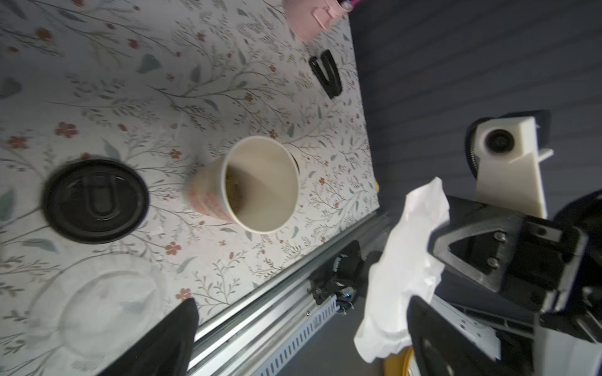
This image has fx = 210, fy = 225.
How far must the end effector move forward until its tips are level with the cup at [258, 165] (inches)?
7in in the pointing direction.
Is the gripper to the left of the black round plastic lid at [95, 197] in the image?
No
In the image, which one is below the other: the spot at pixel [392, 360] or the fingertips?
The spot at pixel [392, 360] appears below the fingertips in the image.
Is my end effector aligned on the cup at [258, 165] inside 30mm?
No
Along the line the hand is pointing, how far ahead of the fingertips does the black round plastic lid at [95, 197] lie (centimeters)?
14cm or so.
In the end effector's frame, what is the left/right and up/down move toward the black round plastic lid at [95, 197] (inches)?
Move the gripper 9in to the left and 1in down.
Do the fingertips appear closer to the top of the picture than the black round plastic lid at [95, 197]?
No.
